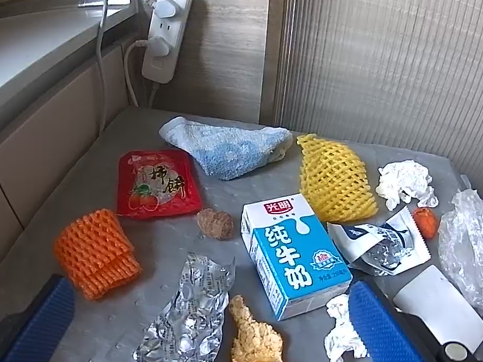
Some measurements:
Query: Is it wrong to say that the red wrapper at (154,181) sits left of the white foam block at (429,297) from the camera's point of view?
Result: no
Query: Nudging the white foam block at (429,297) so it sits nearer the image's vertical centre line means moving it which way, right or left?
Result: left
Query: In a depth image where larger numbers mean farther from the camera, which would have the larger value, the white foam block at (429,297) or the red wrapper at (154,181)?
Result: the red wrapper
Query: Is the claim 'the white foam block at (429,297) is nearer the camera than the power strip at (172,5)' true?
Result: yes
